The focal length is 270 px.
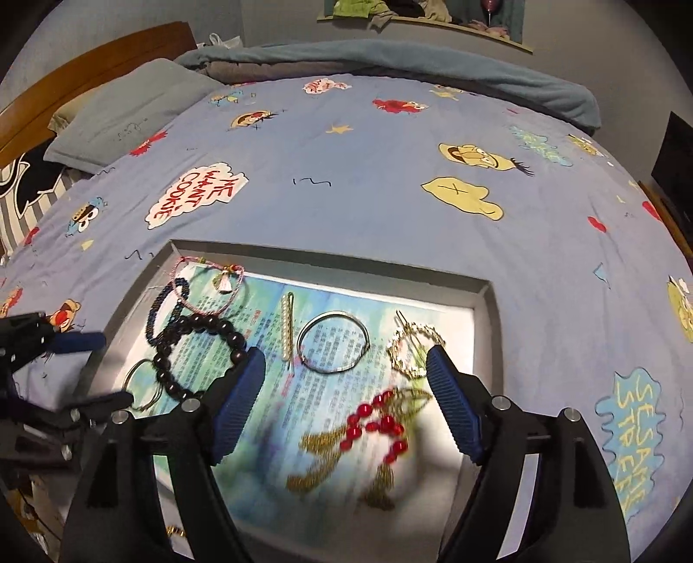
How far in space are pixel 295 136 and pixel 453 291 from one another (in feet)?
1.274

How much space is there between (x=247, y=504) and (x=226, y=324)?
0.430 ft

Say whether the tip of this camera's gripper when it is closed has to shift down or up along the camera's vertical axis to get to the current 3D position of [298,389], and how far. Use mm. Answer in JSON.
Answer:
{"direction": "down", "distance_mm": 32}

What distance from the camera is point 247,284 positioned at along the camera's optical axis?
8.66 inches

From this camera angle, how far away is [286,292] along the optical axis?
0.212 metres

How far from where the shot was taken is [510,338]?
0.169 m

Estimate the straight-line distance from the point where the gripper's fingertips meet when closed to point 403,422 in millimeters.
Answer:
61

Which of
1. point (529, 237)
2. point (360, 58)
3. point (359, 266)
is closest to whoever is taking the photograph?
point (359, 266)

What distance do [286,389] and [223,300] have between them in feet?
0.323

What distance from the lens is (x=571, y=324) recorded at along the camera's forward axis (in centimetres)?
16.8

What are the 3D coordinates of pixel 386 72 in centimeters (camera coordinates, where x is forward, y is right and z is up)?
(73.0, 15.8, 76.6)

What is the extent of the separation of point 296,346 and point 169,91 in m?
1.074

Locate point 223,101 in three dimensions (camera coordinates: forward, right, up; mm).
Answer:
(618, -369, 561)

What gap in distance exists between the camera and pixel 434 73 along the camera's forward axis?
2.228 ft

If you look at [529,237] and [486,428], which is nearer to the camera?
[486,428]

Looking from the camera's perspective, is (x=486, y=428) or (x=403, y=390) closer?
(x=486, y=428)

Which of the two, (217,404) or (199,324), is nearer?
(217,404)

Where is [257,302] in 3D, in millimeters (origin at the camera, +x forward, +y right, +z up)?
(208, -70, -14)

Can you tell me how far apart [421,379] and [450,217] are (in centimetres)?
17.3

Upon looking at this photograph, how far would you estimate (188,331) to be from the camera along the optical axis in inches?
7.60

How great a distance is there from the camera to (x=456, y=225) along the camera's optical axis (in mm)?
246

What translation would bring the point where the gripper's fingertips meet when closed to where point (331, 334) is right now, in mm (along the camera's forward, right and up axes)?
(56, -10, 1)

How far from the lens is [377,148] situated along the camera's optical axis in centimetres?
36.2

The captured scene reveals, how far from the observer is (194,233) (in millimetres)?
272

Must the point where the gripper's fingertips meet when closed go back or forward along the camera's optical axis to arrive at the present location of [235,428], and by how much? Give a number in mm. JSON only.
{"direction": "back", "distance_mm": 52}

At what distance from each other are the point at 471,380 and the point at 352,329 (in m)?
0.109

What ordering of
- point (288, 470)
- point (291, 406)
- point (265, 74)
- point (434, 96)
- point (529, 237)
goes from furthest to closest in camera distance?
point (265, 74) > point (434, 96) > point (529, 237) > point (291, 406) > point (288, 470)
